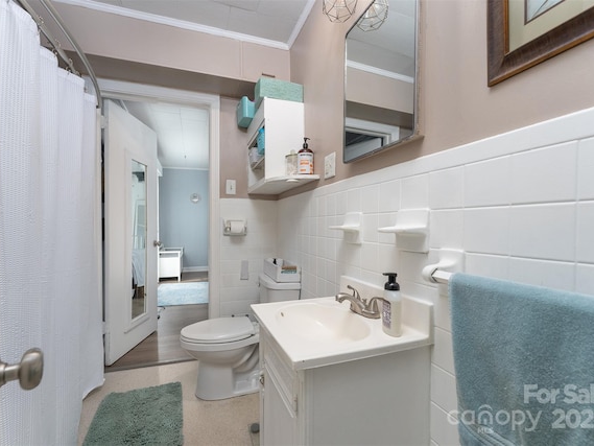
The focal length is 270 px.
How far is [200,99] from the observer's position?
2.12m

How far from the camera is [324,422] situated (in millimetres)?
696

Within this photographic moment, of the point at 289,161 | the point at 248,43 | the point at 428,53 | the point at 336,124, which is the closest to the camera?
the point at 428,53

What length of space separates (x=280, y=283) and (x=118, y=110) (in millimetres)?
1831

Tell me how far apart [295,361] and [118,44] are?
2.13 metres

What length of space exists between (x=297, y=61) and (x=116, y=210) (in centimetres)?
176

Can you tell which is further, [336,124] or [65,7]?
[65,7]

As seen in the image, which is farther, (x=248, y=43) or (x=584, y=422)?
(x=248, y=43)

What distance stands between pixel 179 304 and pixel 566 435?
12.2 feet

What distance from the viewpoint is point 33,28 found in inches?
38.8

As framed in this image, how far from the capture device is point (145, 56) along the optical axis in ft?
5.75

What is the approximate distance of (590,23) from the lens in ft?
1.57

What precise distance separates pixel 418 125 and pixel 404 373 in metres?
0.74

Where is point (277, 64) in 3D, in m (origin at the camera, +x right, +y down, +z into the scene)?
(-0.15, -1.19, 2.02)

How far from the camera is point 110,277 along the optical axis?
204cm

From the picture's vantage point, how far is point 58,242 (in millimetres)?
1213

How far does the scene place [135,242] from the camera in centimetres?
244

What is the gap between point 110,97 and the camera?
1.99m

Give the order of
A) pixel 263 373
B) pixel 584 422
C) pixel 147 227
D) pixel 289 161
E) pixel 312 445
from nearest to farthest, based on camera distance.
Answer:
pixel 584 422, pixel 312 445, pixel 263 373, pixel 289 161, pixel 147 227

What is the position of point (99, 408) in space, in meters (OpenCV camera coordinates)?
(-1.13, 1.06, 1.55)

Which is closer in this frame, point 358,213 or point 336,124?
point 358,213

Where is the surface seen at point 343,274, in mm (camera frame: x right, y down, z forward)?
(217, 236, 1247)

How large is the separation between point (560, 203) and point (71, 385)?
6.17ft
